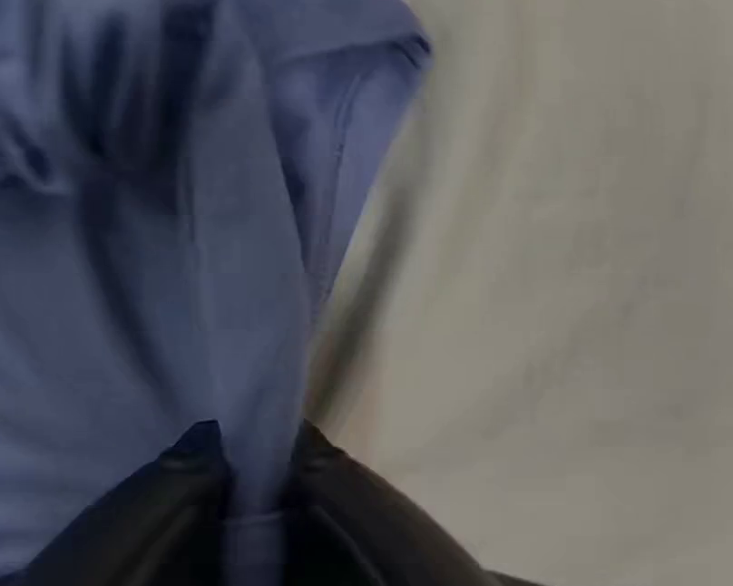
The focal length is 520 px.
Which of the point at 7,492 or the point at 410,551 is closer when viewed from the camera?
the point at 410,551

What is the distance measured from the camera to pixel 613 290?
0.130m

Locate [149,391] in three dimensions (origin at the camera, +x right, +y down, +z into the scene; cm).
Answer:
(-4.9, 2.4, 11.1)

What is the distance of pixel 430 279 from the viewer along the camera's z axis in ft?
0.401

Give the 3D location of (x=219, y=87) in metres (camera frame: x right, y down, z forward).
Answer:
(-0.035, -0.051, 0.117)

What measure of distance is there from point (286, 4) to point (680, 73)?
0.135 meters

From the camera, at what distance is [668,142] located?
0.142 m

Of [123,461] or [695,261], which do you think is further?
[695,261]

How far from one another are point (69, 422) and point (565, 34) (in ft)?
0.584

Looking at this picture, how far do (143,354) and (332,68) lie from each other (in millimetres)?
87

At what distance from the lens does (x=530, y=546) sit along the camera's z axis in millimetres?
116

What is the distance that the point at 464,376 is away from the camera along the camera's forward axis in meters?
0.120

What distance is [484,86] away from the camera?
134 millimetres

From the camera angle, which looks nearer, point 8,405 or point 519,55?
point 8,405

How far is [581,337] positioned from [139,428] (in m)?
0.109

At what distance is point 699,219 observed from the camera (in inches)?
5.47

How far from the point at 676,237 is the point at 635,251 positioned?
0.057 ft

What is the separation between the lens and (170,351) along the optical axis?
113mm

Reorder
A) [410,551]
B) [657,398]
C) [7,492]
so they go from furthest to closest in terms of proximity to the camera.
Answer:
1. [657,398]
2. [7,492]
3. [410,551]

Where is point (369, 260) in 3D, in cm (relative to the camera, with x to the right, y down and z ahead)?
(0.1, -0.7, 12.1)

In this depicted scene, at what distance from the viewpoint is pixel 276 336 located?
108mm

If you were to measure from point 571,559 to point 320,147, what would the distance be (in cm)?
12.2

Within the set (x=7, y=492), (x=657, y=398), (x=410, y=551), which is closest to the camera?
(x=410, y=551)
